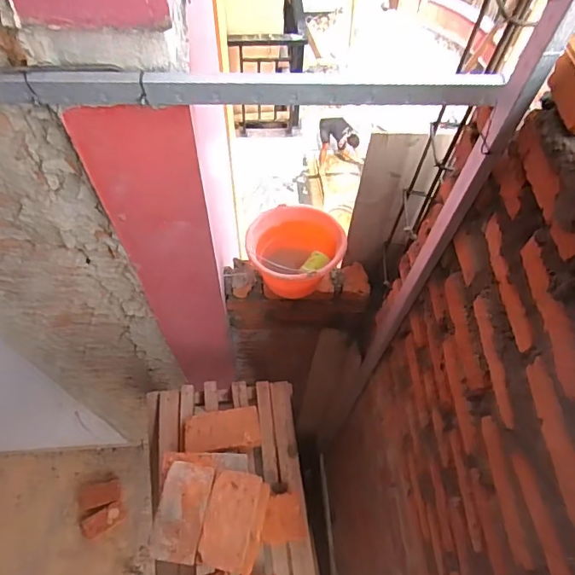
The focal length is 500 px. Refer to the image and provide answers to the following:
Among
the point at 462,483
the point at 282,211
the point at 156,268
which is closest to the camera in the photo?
the point at 462,483

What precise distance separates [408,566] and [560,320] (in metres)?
0.98

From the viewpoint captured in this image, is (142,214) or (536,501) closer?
(536,501)

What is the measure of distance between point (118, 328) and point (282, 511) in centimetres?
71.6

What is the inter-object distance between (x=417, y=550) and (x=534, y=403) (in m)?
0.73

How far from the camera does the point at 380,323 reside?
53.44 inches

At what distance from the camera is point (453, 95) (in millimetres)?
681

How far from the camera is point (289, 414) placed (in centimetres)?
145.0

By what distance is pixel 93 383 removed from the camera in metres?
1.97

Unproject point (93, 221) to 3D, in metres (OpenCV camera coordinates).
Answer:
(-0.393, -0.134, 1.006)

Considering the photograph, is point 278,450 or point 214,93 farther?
point 278,450

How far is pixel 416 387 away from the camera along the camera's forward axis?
1.09 meters

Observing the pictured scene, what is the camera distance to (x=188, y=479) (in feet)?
3.74

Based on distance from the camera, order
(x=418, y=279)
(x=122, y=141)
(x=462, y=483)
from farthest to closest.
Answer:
(x=418, y=279) → (x=462, y=483) → (x=122, y=141)

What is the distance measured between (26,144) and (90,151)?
0.14 metres

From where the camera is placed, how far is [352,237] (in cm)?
137.1

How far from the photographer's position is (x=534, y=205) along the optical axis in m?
0.59

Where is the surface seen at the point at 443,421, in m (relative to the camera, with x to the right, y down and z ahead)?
(0.296, 0.254, 0.944)

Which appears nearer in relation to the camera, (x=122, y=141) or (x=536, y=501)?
(x=536, y=501)

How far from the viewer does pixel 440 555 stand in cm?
99.9

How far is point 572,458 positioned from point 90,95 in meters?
0.74

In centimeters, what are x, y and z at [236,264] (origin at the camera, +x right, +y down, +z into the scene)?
(-14.9, -6.7, 146.3)

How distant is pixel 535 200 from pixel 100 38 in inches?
22.62
